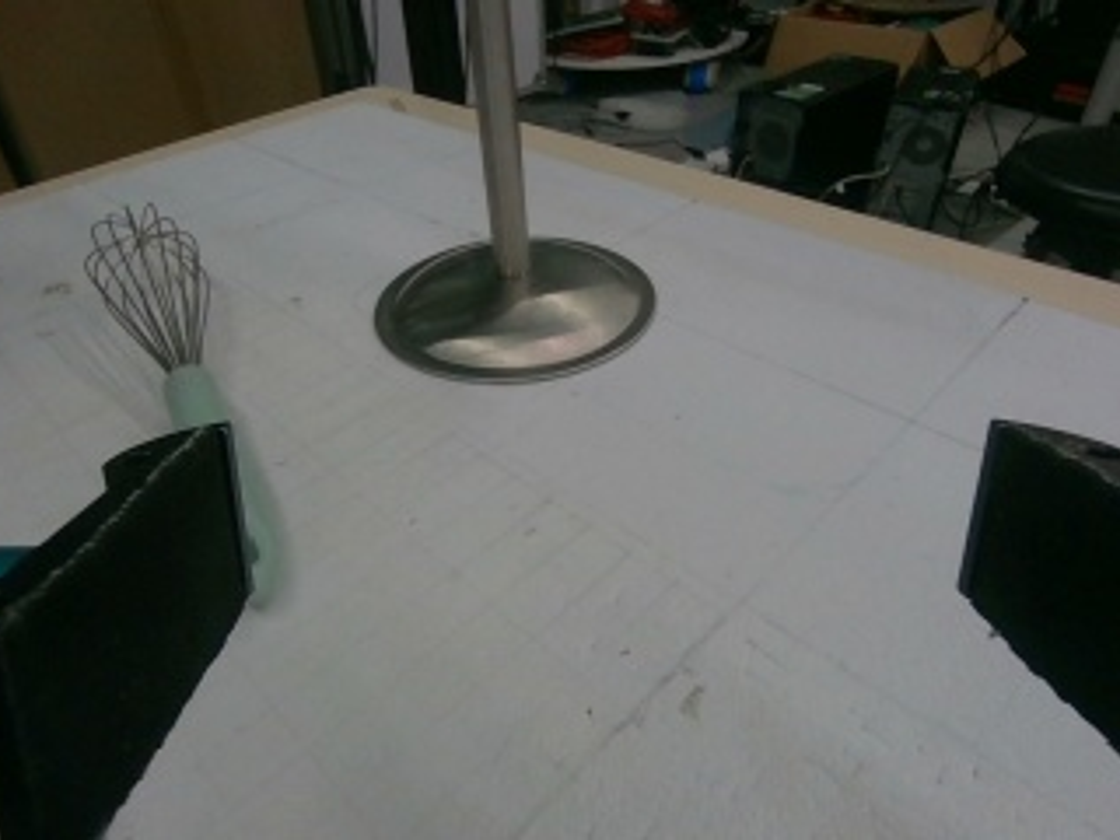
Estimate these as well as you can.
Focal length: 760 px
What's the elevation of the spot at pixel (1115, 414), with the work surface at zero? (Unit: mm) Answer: Its height is 0 millimeters.
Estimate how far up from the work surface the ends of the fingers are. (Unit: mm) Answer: The drop is 128 millimeters.
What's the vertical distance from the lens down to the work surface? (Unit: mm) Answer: The camera is at 204 millimeters.
